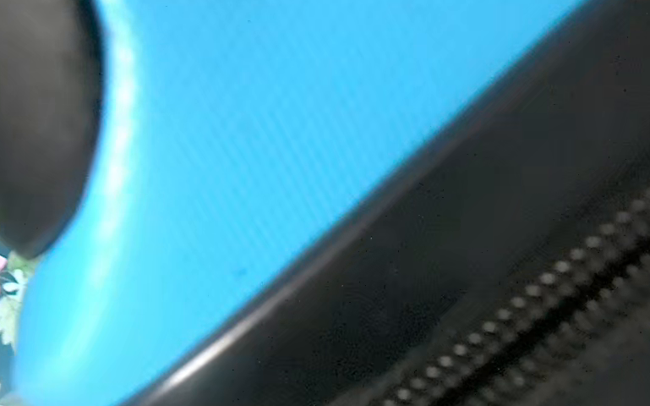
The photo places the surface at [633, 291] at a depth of 2.0 inches.
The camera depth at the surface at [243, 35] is 2.0 inches.
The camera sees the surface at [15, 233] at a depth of 2.6 inches.
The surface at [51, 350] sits 2.4 inches from the camera.
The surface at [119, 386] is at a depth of 2.3 inches.
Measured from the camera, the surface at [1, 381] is 27.2 inches away.
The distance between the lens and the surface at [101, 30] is 2.0 inches.
